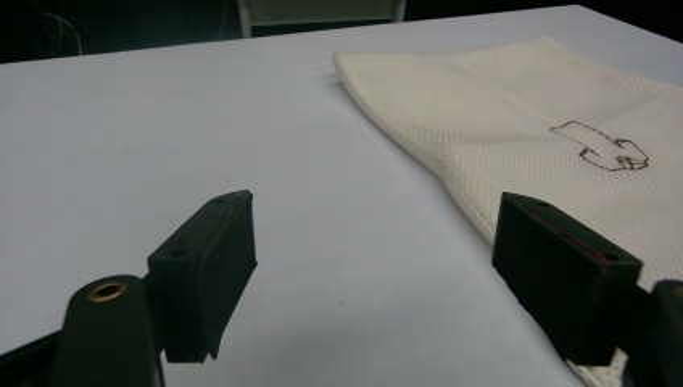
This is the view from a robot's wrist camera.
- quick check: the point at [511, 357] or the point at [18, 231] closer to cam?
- The point at [511, 357]
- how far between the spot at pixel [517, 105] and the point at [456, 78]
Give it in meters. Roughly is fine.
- 0.06m
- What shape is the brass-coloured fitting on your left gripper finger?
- A round ring
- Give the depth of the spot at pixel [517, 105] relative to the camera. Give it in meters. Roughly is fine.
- 0.32m
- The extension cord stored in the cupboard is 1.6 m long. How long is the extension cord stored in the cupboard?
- The extension cord is 1.6 m long.
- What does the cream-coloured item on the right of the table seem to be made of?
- It seems to be made of textured woven fabric.
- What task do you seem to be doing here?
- I seem to be getting ready to grasp or fold the pale item lying on the table.
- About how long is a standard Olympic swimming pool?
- A standard Olympic swimming pool is 50 metres long.
